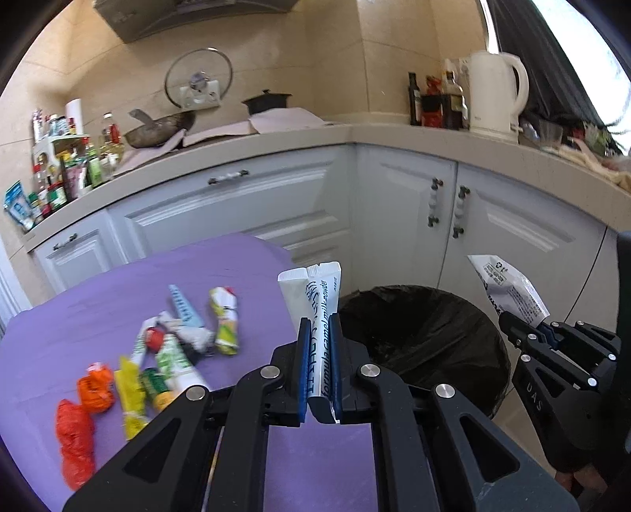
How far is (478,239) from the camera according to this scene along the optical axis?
0.437m

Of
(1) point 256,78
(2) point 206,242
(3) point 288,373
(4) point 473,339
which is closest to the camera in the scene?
(3) point 288,373

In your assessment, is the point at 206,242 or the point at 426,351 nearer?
the point at 426,351

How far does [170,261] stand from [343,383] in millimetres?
405

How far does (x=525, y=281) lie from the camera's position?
141mm

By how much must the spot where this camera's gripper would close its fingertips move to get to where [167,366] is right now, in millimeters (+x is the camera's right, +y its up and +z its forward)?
(-128, -51, 31)

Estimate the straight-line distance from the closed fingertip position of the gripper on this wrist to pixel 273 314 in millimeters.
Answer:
133

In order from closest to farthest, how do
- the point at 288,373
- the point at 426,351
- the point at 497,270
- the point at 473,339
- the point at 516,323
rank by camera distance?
the point at 288,373
the point at 516,323
the point at 497,270
the point at 473,339
the point at 426,351

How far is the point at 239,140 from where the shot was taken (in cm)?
57.0

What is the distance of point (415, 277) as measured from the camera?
681 mm

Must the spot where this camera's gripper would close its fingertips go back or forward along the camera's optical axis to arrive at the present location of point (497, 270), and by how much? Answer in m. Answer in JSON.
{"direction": "forward", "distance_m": 0.034}

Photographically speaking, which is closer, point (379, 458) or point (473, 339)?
point (379, 458)

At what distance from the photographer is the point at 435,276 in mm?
603

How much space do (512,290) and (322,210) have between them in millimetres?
710

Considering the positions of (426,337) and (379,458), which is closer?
(379,458)

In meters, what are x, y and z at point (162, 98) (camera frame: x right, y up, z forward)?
(-0.747, 0.793, 0.764)

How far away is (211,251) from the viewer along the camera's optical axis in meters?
0.389

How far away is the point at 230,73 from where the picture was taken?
0.807 metres

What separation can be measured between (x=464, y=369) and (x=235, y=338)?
31.7 cm

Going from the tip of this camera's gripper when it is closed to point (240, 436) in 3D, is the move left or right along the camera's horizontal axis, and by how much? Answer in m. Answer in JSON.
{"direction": "left", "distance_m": 0.020}

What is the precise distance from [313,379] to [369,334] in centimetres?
34.2

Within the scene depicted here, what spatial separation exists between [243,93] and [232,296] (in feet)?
3.735

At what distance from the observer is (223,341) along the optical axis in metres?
0.201

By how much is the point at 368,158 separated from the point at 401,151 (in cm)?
15.6

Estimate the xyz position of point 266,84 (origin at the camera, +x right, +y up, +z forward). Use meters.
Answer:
(-0.262, 0.910, 0.949)

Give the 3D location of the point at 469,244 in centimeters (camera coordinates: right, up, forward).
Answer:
(33.5, 4.6, 46.6)

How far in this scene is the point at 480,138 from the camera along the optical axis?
318mm
